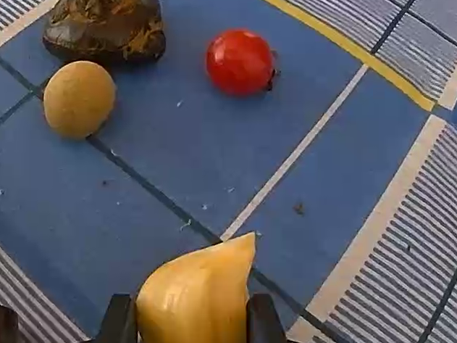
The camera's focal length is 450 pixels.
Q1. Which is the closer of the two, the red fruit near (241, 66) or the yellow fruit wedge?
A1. The yellow fruit wedge.

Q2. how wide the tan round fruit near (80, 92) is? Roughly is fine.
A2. Around 28 millimetres.

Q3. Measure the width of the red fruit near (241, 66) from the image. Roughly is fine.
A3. Around 25 millimetres.

